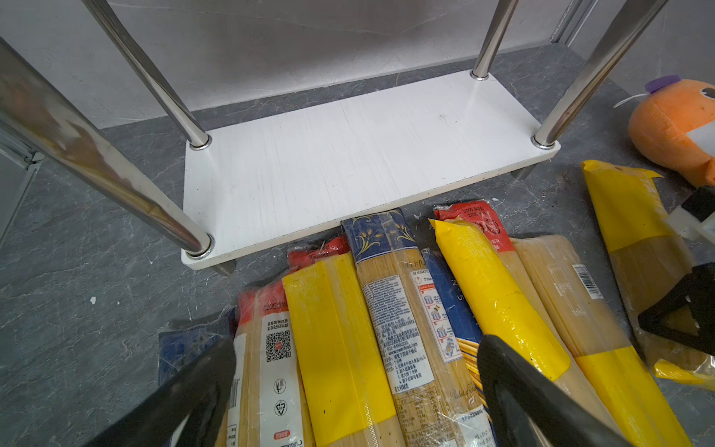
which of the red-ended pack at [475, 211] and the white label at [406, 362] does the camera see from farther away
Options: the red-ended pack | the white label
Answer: the red-ended pack
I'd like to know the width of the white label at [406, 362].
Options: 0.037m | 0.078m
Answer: 0.037m
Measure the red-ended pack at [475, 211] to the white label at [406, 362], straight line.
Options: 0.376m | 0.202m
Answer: 0.202m
